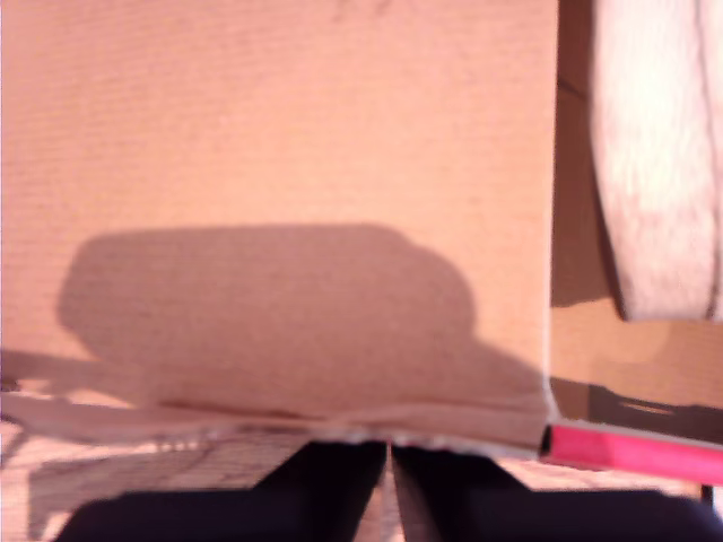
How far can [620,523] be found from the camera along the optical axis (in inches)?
2.06

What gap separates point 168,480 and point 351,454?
0.402 ft

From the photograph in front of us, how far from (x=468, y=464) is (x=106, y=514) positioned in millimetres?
54

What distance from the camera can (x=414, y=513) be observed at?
93mm

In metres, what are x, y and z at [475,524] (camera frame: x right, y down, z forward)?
(0.010, 0.025, 0.053)

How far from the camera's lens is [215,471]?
0.187 m

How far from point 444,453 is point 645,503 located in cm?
3.9

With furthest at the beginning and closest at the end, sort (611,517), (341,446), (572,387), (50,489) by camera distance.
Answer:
(572,387) > (50,489) > (341,446) > (611,517)

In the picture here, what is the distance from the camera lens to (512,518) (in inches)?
2.09

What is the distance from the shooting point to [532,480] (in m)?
0.214

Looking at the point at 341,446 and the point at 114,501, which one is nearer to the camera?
the point at 114,501

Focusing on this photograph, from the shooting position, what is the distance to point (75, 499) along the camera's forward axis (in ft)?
0.569

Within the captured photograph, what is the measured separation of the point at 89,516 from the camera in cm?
5.5

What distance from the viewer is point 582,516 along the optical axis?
5.3cm

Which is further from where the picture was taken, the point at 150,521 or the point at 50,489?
the point at 50,489

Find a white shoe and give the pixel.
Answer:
(655, 158)

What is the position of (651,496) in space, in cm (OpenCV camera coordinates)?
(3.0, 2.3, 5.6)
